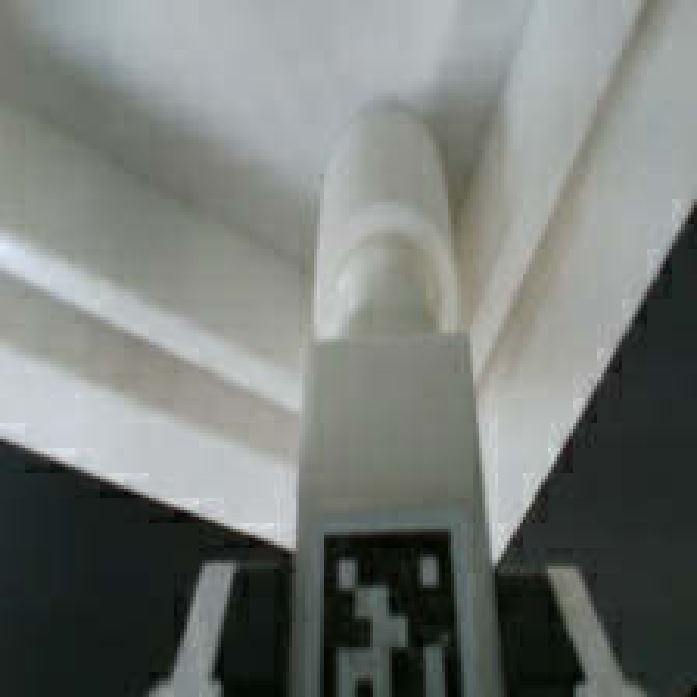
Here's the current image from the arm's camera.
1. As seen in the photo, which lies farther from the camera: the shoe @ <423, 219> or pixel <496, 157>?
can't see any shoe
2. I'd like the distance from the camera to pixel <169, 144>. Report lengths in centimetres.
13.1 cm
